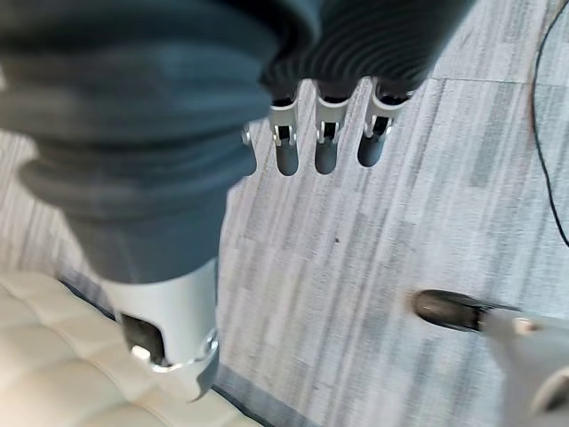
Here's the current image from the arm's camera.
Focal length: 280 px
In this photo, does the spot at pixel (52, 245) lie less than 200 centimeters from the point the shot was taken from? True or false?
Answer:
true
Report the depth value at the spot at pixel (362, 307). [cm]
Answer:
Approximately 59.4 centimeters.
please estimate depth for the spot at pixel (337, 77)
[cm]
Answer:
Somewhere near 7.6 centimeters.
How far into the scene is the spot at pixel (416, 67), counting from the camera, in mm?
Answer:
Somewhere near 78 millimeters.
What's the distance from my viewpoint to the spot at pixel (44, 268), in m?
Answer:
It's about 1.177 meters away.
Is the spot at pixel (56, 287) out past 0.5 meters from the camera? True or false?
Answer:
true
